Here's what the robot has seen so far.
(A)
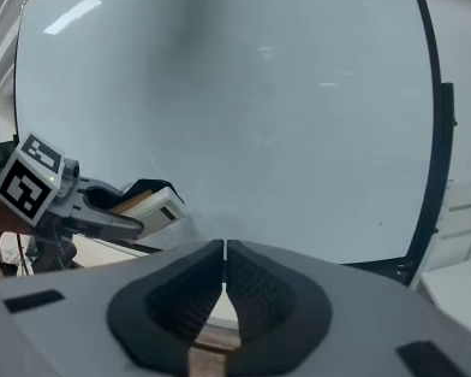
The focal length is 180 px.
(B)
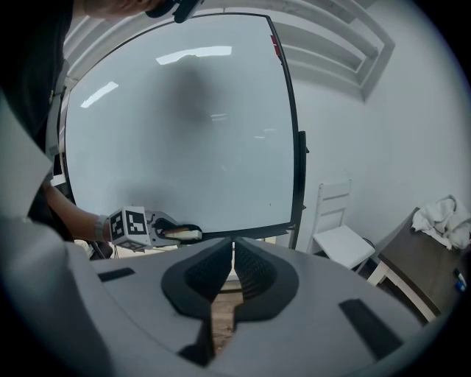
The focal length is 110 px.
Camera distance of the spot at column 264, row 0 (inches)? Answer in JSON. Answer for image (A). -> {"value_in": 7.1}
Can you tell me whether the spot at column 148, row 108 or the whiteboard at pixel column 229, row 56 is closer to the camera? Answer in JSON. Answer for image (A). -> {"value": "whiteboard at pixel column 229, row 56"}
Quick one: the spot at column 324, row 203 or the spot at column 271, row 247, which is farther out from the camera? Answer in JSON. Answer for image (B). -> {"value": "spot at column 324, row 203"}
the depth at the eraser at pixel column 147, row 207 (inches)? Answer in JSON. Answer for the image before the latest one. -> {"value_in": 9.6}
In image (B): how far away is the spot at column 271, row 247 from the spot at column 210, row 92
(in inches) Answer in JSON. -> {"value_in": 14.9}
